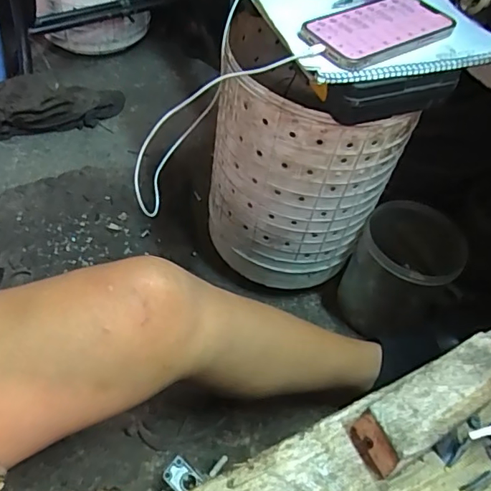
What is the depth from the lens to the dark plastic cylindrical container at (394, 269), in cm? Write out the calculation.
Opposite edges: (427, 205), (367, 338)
Actual span across the line of sight ≈ 21.8 cm
Apparent span = √((427 - 367)² + (338 - 205)²) = 146 px
Focal length ≈ 500 px
Distance from the camera = focal length × actual span / apparent span = 500 × 21.8 / 146 = 74.7 cm
